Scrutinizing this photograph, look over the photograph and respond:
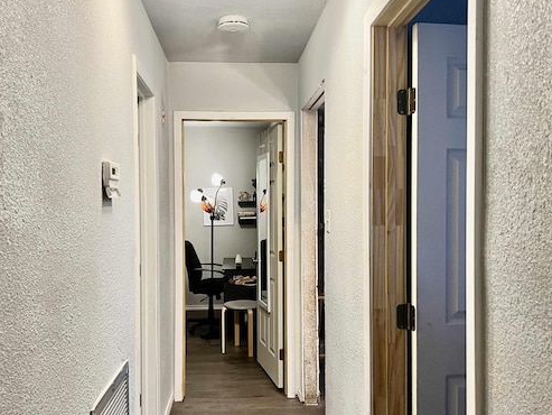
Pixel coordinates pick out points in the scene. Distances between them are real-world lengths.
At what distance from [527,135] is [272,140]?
11.4 feet

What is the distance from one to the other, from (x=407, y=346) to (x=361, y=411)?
33 cm

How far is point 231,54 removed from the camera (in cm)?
374

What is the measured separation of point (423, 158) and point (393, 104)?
219mm

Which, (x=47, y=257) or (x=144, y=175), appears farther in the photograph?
(x=144, y=175)

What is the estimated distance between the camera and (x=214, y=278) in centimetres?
610

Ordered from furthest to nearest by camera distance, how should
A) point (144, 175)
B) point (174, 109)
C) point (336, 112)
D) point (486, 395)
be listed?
point (174, 109) > point (144, 175) > point (336, 112) > point (486, 395)

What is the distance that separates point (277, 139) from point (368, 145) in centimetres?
222

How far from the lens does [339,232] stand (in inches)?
101

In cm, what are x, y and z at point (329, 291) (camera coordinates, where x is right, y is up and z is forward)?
(28, -43, 284)

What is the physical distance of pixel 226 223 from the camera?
6.97 m

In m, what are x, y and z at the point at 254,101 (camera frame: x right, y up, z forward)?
(-0.15, 0.76, 3.99)

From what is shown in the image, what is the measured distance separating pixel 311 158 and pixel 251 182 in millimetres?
3107

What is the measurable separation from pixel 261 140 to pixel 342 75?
2405 mm

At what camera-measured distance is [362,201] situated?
2.11m

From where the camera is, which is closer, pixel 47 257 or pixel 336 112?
pixel 47 257

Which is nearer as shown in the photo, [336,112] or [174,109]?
[336,112]

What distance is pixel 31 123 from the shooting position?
1187mm

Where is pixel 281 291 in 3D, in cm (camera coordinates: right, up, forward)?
(4, -63, 412)

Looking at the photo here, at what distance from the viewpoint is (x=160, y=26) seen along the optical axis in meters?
3.14

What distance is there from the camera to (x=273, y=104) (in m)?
4.01

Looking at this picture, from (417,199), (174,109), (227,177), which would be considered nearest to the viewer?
(417,199)

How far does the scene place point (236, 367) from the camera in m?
4.72
